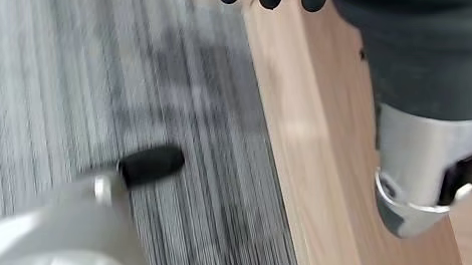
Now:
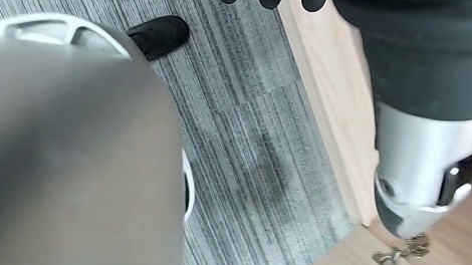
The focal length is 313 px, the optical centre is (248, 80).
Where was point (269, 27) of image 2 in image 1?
[273, 174]
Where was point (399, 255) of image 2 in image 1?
out of view
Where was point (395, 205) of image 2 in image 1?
on the gripper
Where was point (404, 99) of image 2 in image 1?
on the gripper
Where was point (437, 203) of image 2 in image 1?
on the gripper
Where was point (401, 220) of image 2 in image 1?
on the gripper
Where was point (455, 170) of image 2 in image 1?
on the gripper
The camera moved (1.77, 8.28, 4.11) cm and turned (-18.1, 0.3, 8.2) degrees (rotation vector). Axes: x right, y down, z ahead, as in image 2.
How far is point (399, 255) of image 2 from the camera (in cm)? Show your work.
Match in image 1: out of view, so can't triangulate
Depth ≈ 56.3 cm
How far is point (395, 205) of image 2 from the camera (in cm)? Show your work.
Match in image 1: it moves with the camera, so can't triangulate
Depth ≈ 8.8 cm
